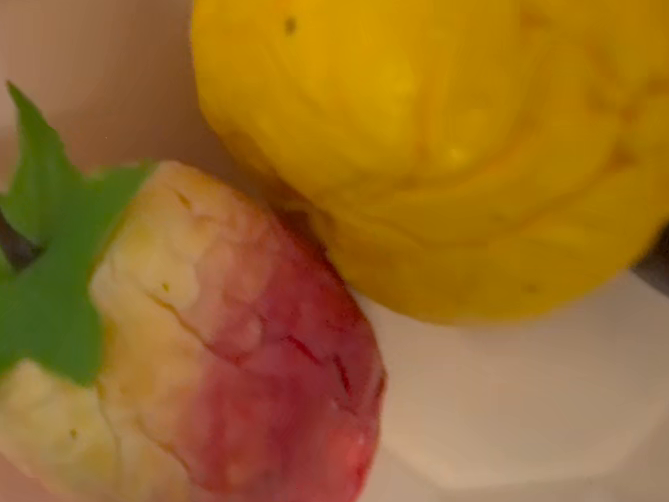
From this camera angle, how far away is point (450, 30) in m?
0.071

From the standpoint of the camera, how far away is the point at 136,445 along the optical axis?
8.0 centimetres

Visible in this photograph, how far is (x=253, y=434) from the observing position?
0.287 ft

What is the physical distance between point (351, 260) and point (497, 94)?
0.031 metres

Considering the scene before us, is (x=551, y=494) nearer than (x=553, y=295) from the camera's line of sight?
No

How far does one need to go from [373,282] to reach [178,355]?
3.0 cm

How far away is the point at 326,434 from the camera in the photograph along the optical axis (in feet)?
0.321

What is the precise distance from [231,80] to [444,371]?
0.084 m

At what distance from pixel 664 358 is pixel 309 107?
105 millimetres

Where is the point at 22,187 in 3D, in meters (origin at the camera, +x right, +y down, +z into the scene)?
(-0.042, -0.008, 0.085)

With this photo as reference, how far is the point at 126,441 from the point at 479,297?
4.7 centimetres

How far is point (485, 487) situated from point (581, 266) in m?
0.077

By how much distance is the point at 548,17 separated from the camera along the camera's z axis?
73 mm

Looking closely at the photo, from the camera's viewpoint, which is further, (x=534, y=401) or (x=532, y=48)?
(x=534, y=401)

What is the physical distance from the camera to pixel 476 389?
14.8 cm

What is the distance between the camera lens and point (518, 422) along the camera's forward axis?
14.9cm

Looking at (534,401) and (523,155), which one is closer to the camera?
(523,155)

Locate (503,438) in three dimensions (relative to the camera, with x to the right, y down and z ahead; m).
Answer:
(0.033, 0.037, 0.150)

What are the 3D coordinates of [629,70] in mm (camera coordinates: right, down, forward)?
(29, -17, 79)

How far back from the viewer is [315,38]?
0.073m

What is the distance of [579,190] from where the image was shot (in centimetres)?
8.1
